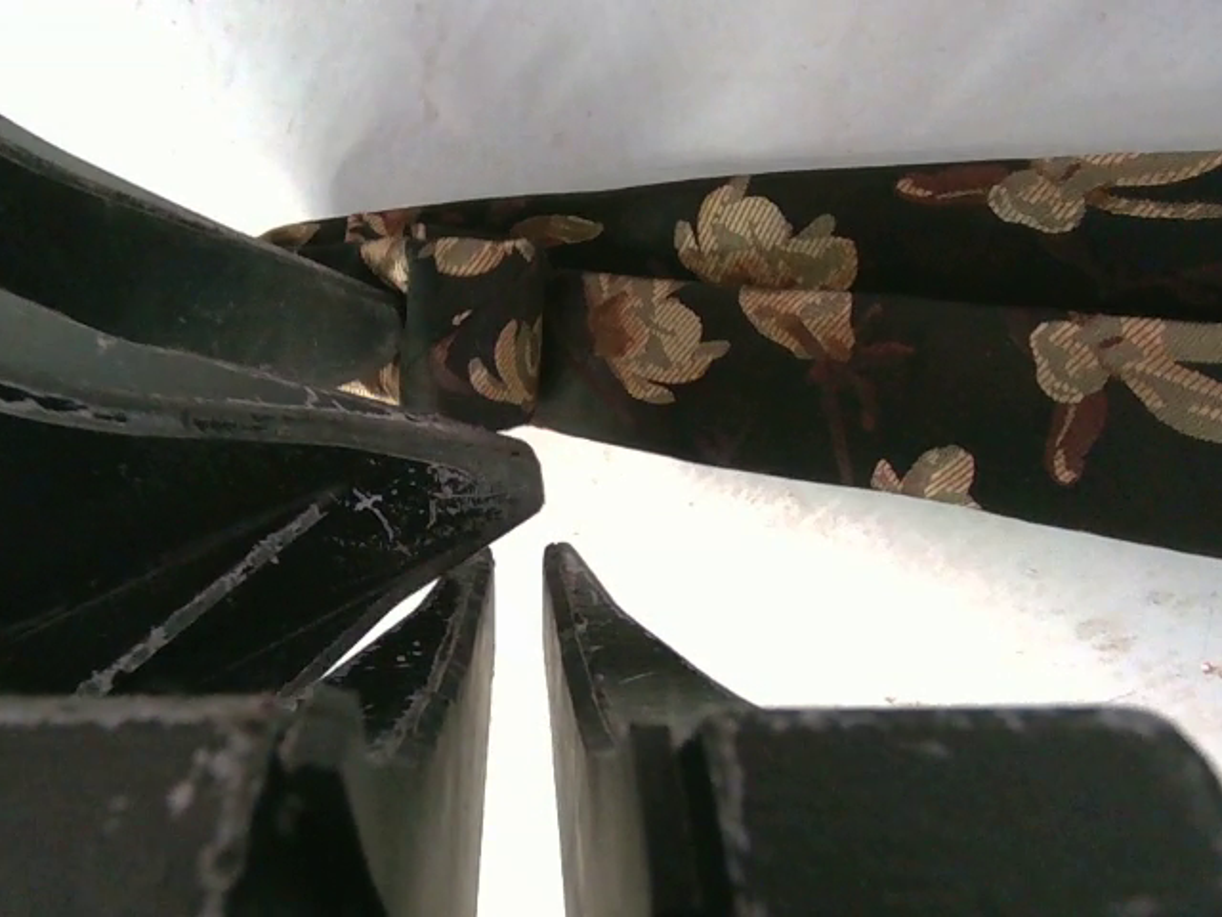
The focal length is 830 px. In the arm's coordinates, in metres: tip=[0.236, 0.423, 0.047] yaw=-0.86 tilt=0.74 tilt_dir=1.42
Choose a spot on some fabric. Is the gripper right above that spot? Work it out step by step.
Fabric: pixel (1009, 339)
Where the gripper would land: (605, 490)
Gap right in the picture: about 0.071 m
Gap up in the picture: about 0.042 m
Picture right, in the arm's axes = (cos(yaw), sin(yaw)) = (cos(-0.86), sin(-0.86)) = (0.652, -0.758)
Picture up, in the arm's axes = (-sin(yaw), cos(yaw)) = (0.758, 0.652)
Move = gap right * picture right + gap up * picture up = 0.071 * (0.652, -0.758) + 0.042 * (0.758, 0.652) = (0.078, -0.026) m
Goal = tip + move = (0.236, 0.423) + (0.078, -0.026) = (0.314, 0.397) m
Length of the move = sqrt(0.078^2 + (-0.026)^2) = 0.082 m
Lined up (within 0.02 m)? 0.082 >= 0.02, so no
